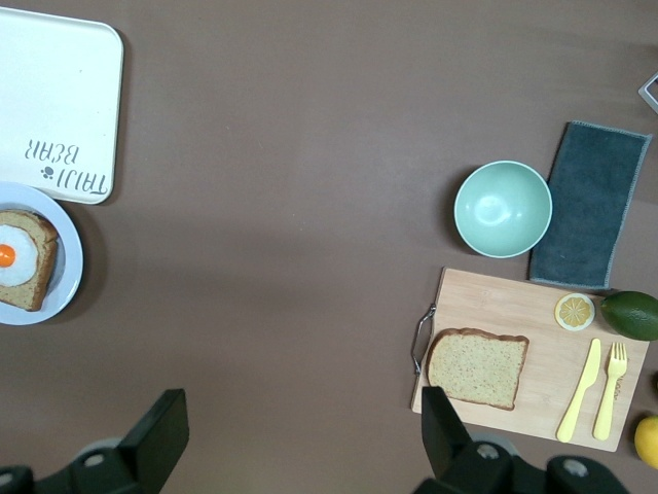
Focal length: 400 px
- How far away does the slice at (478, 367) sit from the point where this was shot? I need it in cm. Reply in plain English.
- From the look of it, the slice at (478, 367) is 61.2 cm from the camera.
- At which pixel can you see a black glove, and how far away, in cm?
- I can't spot any black glove.
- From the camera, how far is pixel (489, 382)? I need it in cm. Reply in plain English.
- The depth of pixel (489, 382) is 61.4 cm.
